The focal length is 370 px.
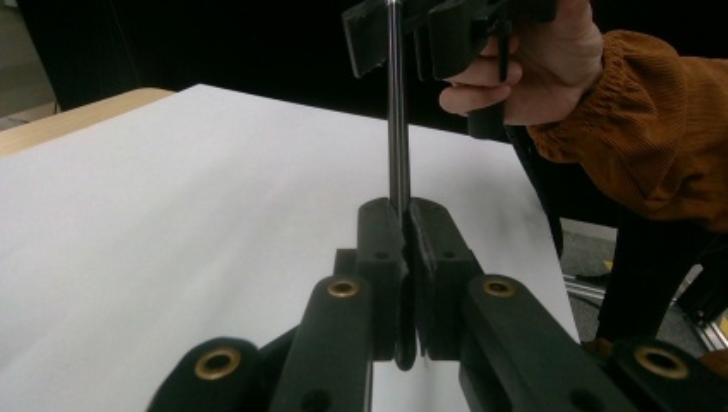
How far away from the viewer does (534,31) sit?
0.765ft

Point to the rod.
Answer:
(395,110)

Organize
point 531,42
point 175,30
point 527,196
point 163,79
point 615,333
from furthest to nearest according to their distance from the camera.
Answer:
point 163,79 > point 175,30 > point 615,333 > point 527,196 > point 531,42

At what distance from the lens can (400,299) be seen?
8.1 centimetres

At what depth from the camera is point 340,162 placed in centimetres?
40.9

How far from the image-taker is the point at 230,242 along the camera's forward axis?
278 mm

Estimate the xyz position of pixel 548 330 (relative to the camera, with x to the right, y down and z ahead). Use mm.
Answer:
(30, 20, 60)

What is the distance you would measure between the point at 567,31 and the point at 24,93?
1798 mm

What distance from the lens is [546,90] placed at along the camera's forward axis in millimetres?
265

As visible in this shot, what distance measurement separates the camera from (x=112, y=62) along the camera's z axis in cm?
118.8

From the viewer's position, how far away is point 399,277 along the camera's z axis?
0.262 ft

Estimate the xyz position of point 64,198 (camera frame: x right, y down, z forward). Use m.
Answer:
(-0.242, -0.006, 0.298)

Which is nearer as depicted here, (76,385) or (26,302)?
(76,385)

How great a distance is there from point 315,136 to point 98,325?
307 mm

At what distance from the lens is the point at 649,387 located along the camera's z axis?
0.168ft

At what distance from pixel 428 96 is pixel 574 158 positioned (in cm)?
66.3

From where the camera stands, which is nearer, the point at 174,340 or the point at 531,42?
the point at 174,340

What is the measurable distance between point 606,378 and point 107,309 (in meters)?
0.25
